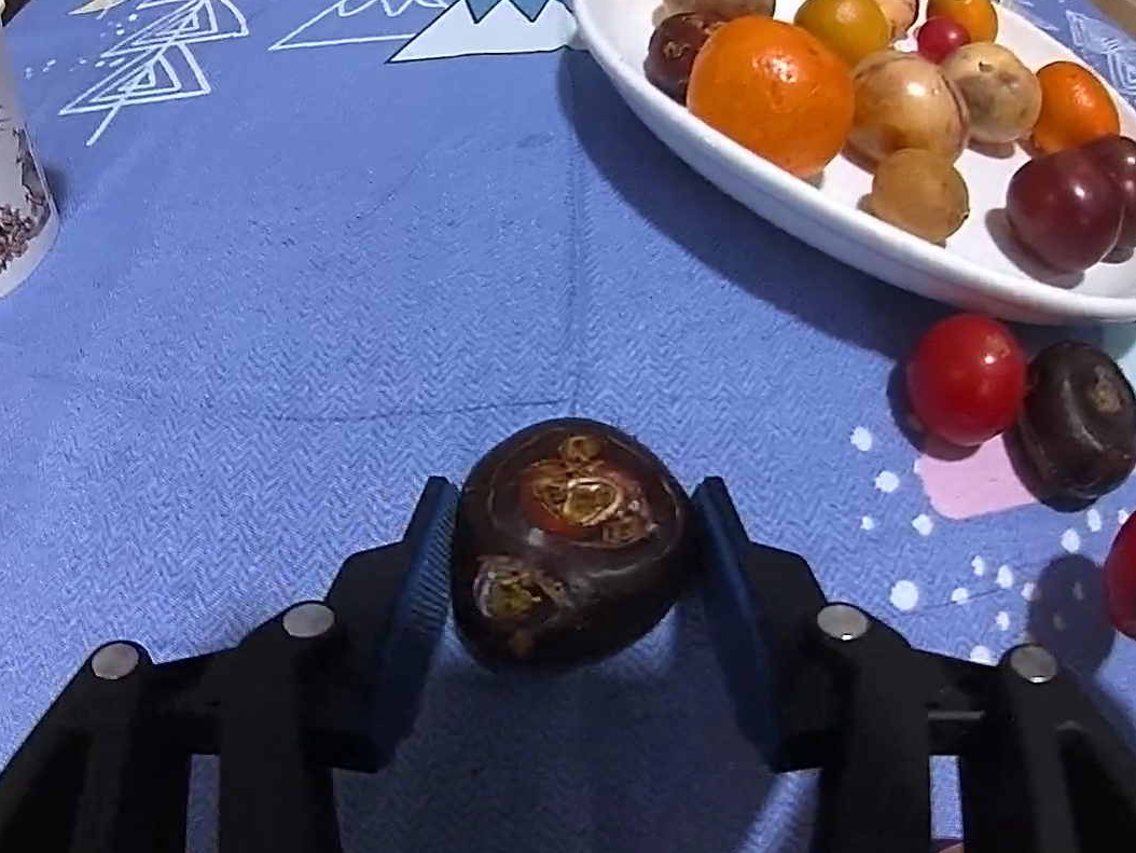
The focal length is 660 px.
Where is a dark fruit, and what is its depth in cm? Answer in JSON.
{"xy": [573, 525], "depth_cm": 10.4}
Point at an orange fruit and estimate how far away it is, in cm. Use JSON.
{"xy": [765, 82], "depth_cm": 15.5}
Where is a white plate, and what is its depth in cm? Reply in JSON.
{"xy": [969, 272], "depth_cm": 12.7}
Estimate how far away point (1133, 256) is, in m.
0.174
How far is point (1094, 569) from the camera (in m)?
0.119
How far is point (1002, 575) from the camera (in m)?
0.120
